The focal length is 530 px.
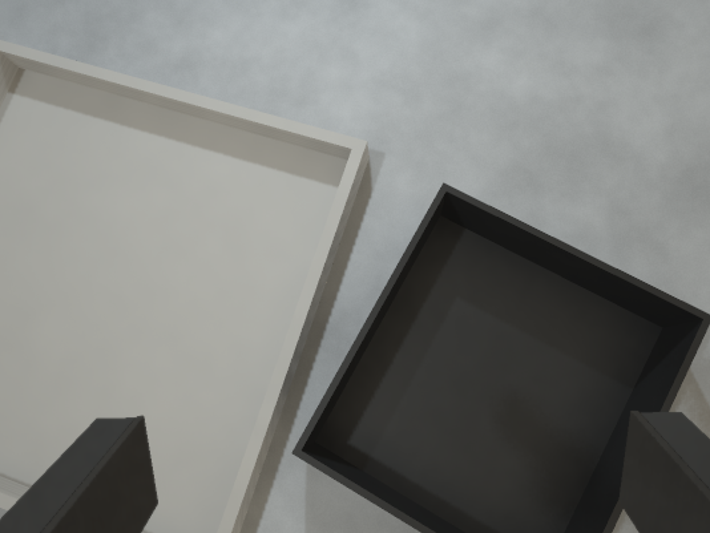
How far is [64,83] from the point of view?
1.290 feet

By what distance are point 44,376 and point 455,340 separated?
26.6 centimetres

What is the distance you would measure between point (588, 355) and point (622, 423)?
0.042m

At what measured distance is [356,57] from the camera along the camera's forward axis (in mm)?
381

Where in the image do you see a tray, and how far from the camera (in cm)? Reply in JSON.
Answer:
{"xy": [501, 395], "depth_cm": 32.0}

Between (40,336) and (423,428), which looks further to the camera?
(40,336)

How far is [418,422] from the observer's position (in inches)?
12.62

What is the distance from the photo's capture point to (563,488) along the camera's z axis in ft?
1.002

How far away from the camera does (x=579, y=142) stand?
13.91 inches

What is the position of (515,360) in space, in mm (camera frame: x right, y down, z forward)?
(98, 58, 323)

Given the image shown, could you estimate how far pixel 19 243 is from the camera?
36.9cm

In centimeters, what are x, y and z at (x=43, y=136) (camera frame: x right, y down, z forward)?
(-22.1, -9.2, 38.5)

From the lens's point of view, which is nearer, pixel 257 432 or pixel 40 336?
pixel 257 432

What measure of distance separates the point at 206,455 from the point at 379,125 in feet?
0.795

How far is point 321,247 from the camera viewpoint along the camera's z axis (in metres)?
0.328

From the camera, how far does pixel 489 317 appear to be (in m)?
0.331

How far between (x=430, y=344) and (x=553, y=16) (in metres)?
0.244
